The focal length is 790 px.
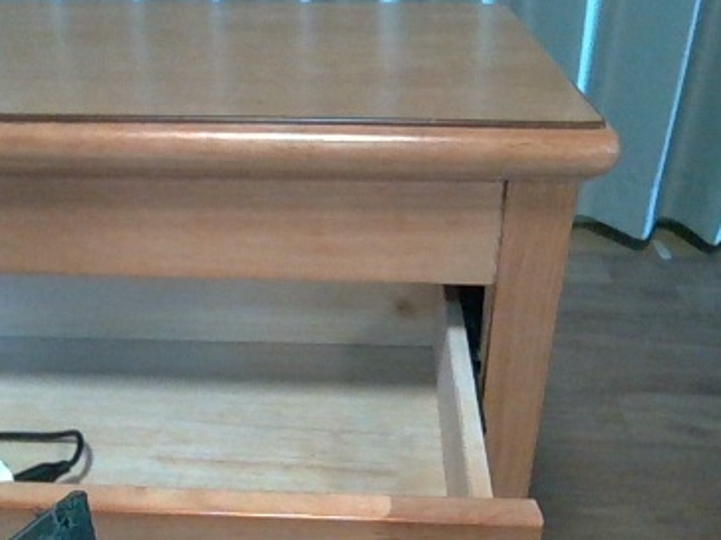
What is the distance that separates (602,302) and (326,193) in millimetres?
941

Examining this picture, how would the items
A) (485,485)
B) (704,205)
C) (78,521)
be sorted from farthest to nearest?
1. (704,205)
2. (485,485)
3. (78,521)

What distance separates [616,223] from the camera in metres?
1.452

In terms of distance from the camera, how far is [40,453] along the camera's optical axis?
469 millimetres

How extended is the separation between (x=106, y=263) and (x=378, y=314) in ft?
0.675

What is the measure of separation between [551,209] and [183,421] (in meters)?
0.262

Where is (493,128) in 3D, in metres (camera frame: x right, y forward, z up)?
(0.065, 0.399, 0.070)

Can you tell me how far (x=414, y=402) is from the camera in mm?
516

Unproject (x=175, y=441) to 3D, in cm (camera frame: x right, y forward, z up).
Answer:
(-11.5, 48.2, -10.7)

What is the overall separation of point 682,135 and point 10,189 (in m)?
1.244

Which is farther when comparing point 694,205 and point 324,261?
point 694,205

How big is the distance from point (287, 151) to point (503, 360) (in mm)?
176

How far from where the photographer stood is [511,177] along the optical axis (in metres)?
0.407

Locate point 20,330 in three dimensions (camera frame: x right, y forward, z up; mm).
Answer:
(-257, 588, -46)

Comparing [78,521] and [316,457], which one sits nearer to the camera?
[78,521]

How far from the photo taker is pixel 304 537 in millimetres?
286

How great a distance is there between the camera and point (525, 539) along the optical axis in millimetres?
284

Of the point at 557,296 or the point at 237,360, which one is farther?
the point at 237,360

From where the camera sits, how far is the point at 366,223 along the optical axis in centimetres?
42.1

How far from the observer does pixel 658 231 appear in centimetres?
149.7

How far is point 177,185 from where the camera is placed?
412mm

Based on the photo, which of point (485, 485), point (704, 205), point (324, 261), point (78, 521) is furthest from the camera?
point (704, 205)

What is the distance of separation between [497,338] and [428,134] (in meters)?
0.129
